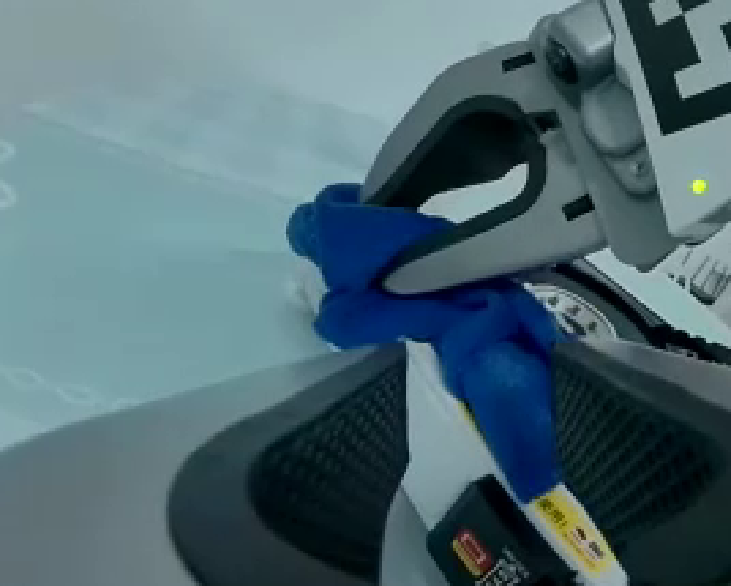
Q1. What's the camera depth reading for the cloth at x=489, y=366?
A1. 15.6 centimetres.

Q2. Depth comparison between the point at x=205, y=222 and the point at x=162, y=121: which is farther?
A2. The point at x=162, y=121.

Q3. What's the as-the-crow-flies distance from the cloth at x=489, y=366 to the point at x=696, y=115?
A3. 11.3 centimetres.

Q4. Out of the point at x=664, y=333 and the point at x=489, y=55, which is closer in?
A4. The point at x=489, y=55.

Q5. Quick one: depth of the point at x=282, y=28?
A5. 65.6 centimetres.

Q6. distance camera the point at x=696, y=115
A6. 7.7 centimetres.

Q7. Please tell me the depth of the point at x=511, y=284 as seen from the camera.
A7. 16.9 centimetres.

